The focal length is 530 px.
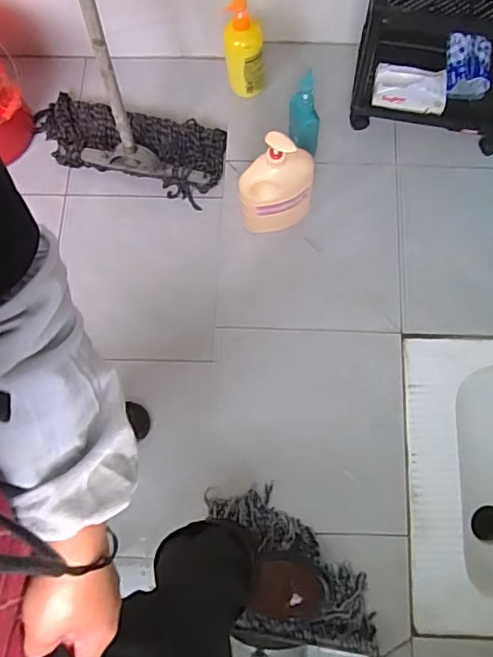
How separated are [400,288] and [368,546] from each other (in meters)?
0.518

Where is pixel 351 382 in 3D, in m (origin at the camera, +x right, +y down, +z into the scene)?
(0.224, 0.106, 1.088)

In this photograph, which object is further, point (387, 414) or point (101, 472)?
point (387, 414)

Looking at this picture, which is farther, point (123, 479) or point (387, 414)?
point (387, 414)

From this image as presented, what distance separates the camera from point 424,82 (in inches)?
42.78

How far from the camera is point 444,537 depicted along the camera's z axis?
3.290 feet

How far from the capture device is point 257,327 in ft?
3.703

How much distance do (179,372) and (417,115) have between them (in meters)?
0.777

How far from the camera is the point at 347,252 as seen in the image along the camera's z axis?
1.145 metres

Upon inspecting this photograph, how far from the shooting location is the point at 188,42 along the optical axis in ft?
4.274

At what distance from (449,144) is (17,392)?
43.88 inches

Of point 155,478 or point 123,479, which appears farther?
point 155,478

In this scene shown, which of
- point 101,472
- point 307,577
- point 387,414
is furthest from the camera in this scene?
point 387,414

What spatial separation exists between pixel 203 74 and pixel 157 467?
3.376 ft

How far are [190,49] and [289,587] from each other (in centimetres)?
124.3

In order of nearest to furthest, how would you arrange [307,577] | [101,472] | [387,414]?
1. [101,472]
2. [307,577]
3. [387,414]

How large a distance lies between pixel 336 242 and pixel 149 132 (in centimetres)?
52.6

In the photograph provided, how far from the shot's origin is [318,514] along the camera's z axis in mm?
1027

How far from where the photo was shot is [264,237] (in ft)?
3.776

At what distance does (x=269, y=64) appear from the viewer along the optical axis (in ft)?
4.077

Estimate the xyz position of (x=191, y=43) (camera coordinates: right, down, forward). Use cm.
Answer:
(-13.2, -73.1, 130.7)

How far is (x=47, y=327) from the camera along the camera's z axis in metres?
0.325

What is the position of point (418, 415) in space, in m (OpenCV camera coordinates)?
(0.354, 0.169, 1.055)
